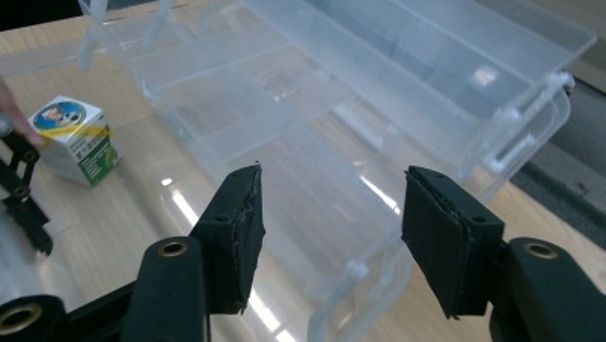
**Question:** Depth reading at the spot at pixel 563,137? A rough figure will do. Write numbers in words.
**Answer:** one hundred forty-one centimetres

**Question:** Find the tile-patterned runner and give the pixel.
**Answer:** not visible

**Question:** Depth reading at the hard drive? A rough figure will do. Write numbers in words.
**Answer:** no hard drive visible

